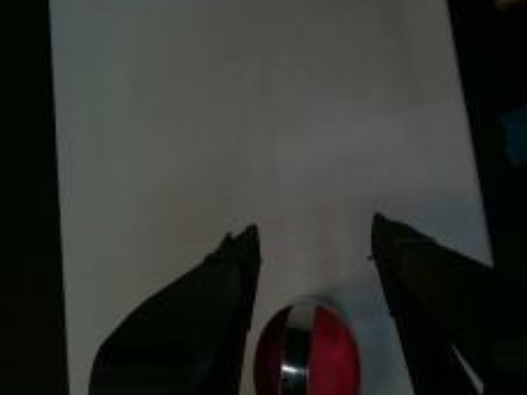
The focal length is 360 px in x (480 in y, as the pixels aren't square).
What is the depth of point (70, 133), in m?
0.233
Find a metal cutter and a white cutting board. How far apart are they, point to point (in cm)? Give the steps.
Metal cutter: pixel (302, 382), depth ≈ 14.2 cm
White cutting board: pixel (233, 87), depth ≈ 22.0 cm
Difference across the image ≈ 11.2 cm
Depth difference = 22.0 - 14.2 = 7.8 cm
Distance = sqrt(difference across the image^2 + depth difference^2) = sqrt(11.2^2 + 7.8^2) = 13.6 cm
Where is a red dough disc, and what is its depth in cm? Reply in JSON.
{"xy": [330, 365], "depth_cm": 18.4}
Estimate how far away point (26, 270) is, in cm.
22.9
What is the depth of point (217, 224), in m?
0.214
